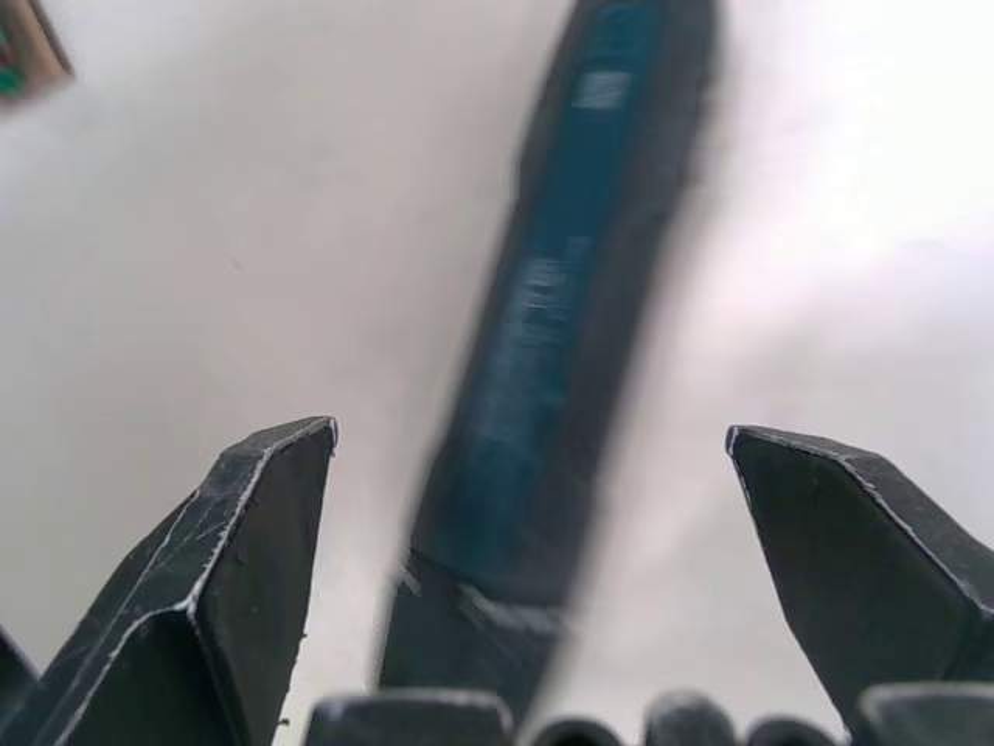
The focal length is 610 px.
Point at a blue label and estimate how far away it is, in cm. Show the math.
Position in the image: (522, 387)
Edges: (513, 276), (588, 297)
Size in pixels = √((588 - 513)² + (297 - 276)²) = 78 px
Real size ≈ 1.5 cm
Distance from the camera = focal length · real size / size in pixels = 610 · 1.5 / 78 = 11.7 cm
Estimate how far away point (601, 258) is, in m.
0.117
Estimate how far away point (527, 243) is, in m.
0.118
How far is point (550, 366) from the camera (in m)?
0.112
